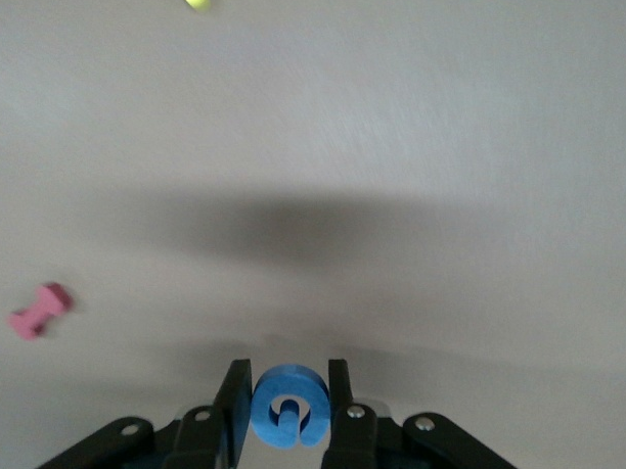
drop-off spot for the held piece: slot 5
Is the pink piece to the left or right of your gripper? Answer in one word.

Left

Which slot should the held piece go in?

Slot 5

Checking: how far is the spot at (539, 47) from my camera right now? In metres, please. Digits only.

0.162

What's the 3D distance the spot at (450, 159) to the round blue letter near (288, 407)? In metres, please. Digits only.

0.121

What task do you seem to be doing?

Gripping a small curved piece

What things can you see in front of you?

A blue ring-like piece, a pink piece, part of a yellow-green object, and black gripper fingers on a pale surface.

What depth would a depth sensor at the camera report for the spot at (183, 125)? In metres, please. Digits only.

0.180

